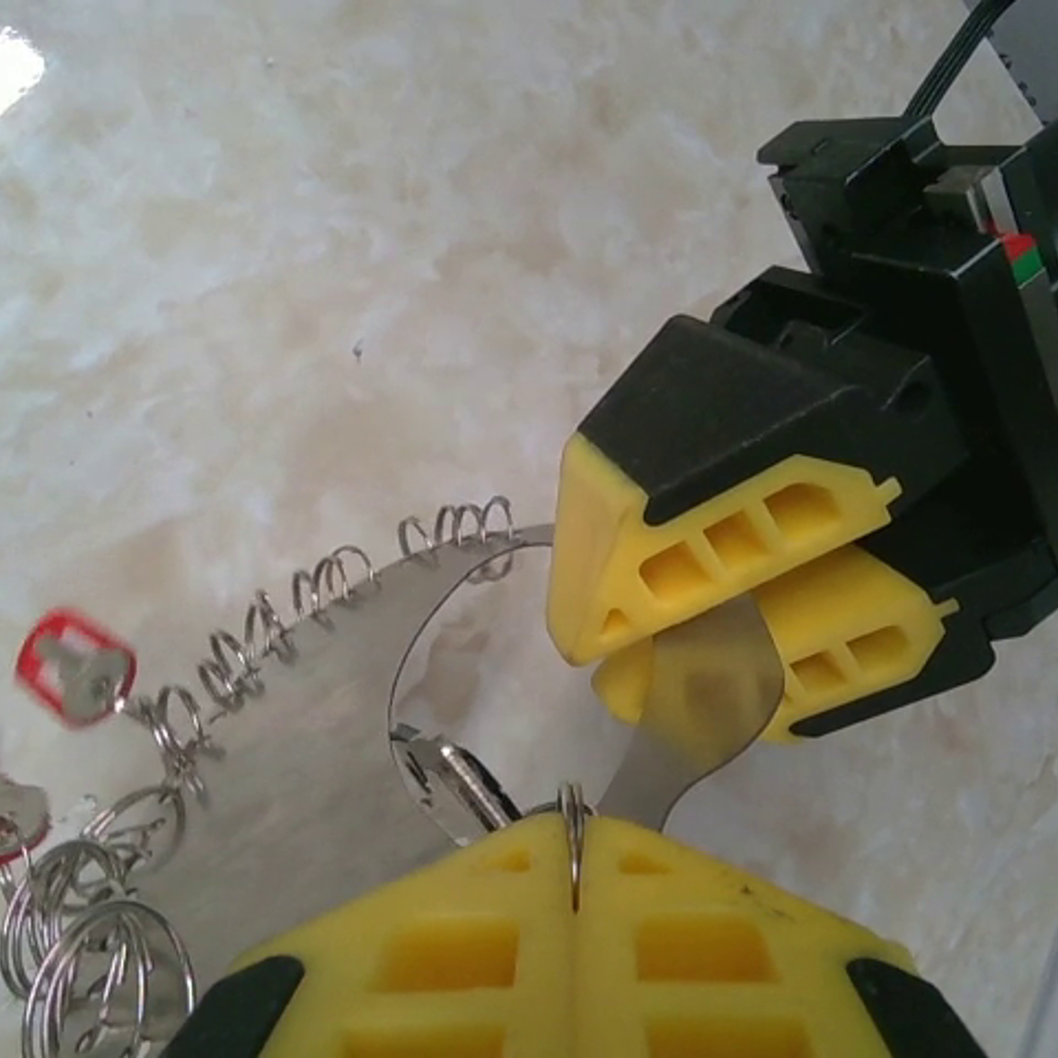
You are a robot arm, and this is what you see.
1. How wide is the red-headed key at pixel column 76, row 666 from the gripper's point of view? I need it in centimeters. Number only.
3
